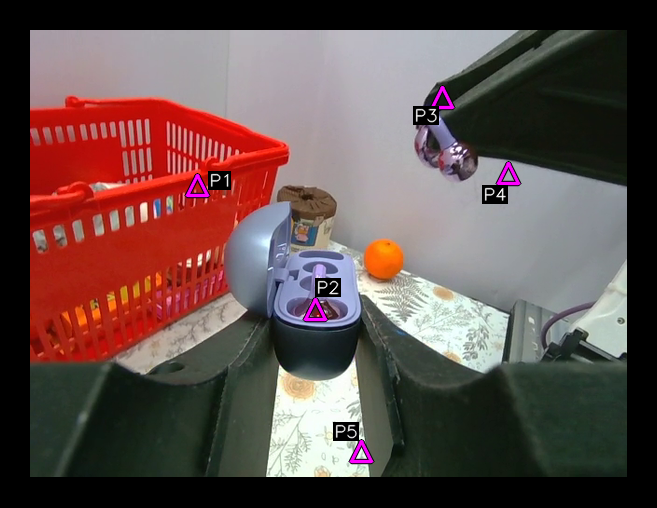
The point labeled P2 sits 10.7 centimetres from the camera.
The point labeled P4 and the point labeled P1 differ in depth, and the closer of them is the point labeled P1.
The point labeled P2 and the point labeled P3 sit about 8.9 centimetres from each other.
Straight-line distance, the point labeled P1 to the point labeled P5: 35.1 centimetres.
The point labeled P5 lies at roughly 40.8 centimetres from the camera.
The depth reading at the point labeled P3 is 13.1 centimetres.
